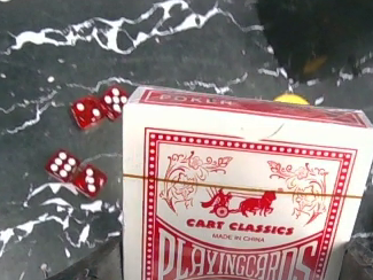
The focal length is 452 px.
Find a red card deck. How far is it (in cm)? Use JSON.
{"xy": [248, 228], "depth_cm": 12.8}
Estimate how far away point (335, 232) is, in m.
0.129
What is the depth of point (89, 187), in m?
0.304
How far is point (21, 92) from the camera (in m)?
0.306
